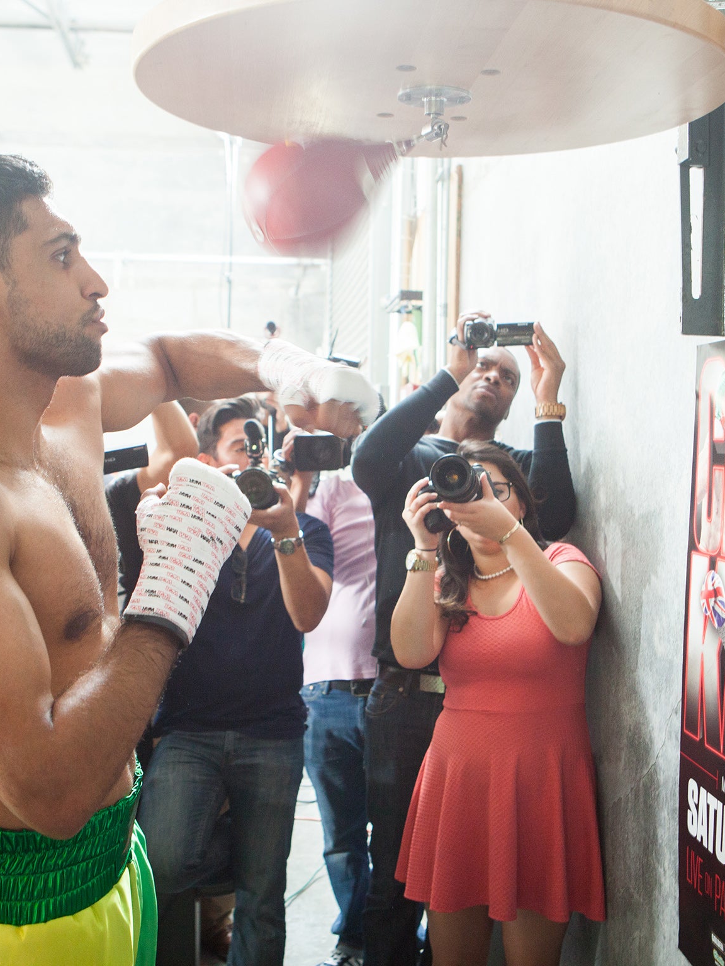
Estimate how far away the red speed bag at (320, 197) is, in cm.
214.6
